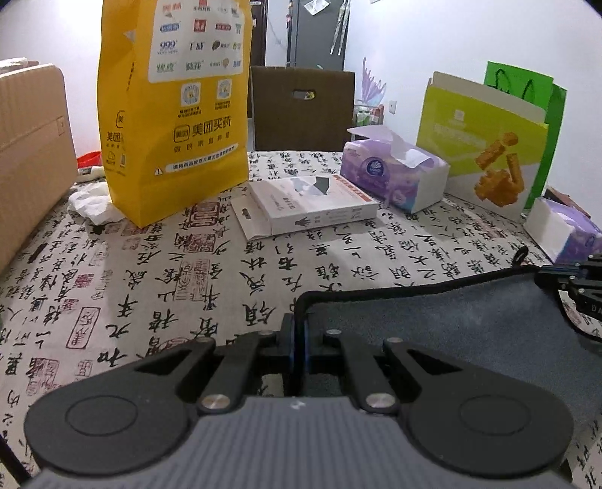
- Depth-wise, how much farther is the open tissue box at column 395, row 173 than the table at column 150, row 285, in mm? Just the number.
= 115
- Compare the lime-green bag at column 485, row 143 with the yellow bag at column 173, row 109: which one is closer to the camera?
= yellow bag
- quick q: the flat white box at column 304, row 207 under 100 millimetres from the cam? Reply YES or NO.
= NO
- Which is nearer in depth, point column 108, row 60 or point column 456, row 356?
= point column 456, row 356
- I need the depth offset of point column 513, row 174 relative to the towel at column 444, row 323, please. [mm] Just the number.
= 146
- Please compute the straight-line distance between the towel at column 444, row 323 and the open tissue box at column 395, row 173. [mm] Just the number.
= 213
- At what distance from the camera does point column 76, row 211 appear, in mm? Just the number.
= 296
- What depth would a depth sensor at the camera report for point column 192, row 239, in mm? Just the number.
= 277
